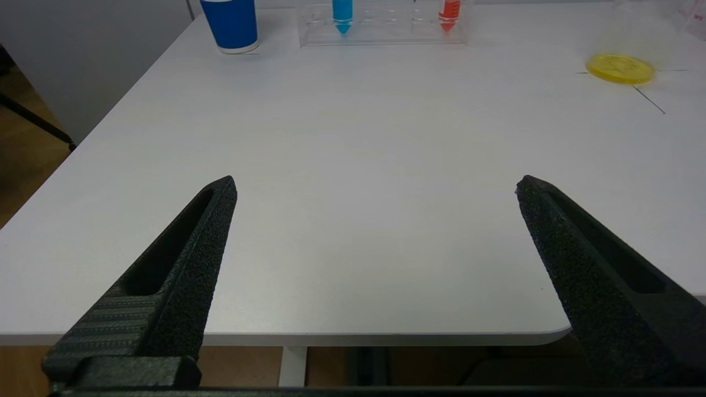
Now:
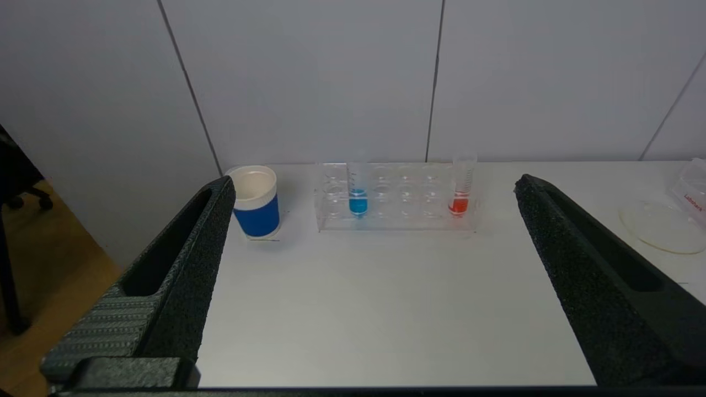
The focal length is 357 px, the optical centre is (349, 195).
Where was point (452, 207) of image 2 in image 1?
[443, 13]
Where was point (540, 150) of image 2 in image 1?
out of view
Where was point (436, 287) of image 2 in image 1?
[426, 79]
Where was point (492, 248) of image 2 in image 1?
[485, 52]
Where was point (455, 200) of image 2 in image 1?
[446, 4]
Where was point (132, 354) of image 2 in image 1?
on the gripper
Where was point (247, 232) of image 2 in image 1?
[221, 45]
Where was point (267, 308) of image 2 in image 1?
[242, 98]
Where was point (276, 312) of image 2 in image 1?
[253, 100]
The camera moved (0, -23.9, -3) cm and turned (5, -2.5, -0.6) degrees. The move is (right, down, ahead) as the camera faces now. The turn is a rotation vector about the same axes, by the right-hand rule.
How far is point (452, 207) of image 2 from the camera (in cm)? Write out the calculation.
Match in image 1: (443, 13)
Lens distortion: small
With the camera's turn undone = (443, 13) rotated by (-5, 2.5, 0.6) degrees = (458, 50)
Parallax in y = 50 - 207 = -157 px
Pixels from centre = 50 - 195 = -145 px
Depth = (focal length * move down - pixels from centre * move ahead) / parallax = (357 * (-23.9) - (-145) * (-3)) / (-157) = (-8532.3 - 435) / (-157) = -8967.3 / (-157) = 57.1 cm
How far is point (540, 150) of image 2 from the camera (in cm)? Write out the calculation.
Match in image 1: out of view, so can't triangulate
Estimated depth: about 65.4 cm
